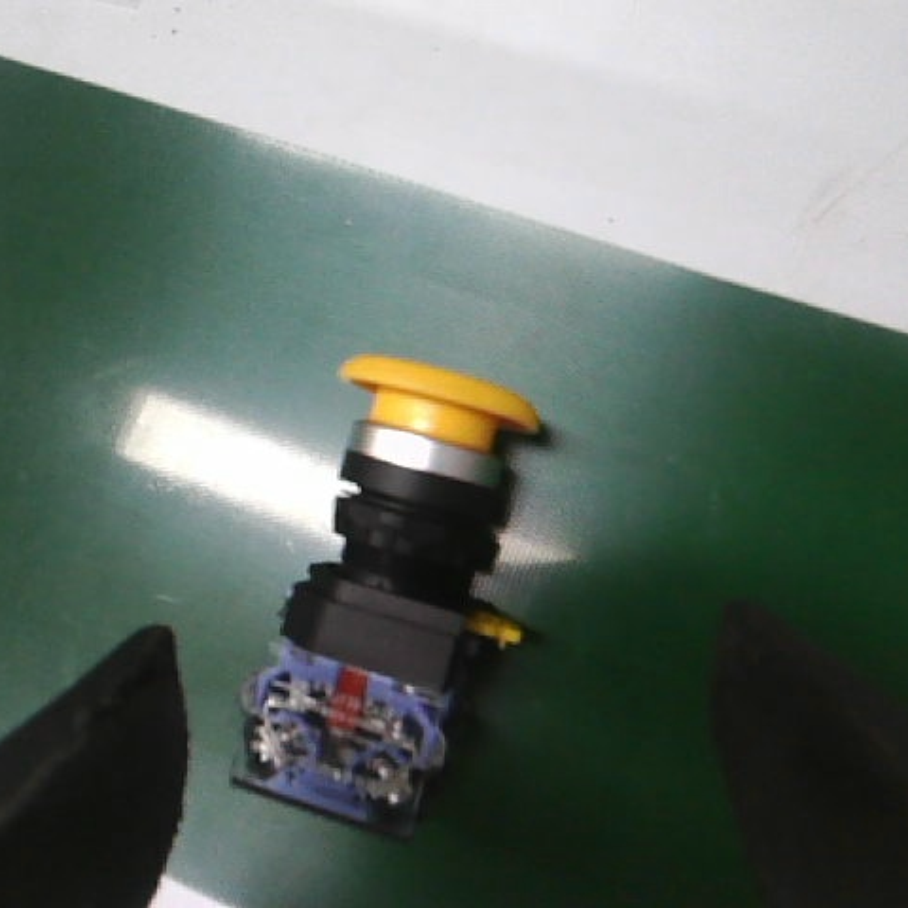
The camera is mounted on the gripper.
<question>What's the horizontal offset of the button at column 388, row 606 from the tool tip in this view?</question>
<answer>Close to 11 millimetres left.</answer>
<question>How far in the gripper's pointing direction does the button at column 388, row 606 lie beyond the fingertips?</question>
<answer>Roughly 36 millimetres.</answer>
